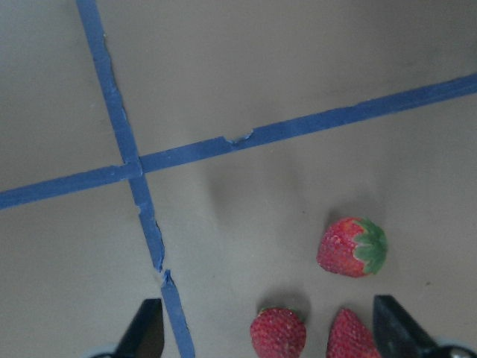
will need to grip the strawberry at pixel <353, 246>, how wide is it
About 3.1 centimetres, judging by the image.
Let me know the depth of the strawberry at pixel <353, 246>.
Its depth is about 17.0 centimetres.
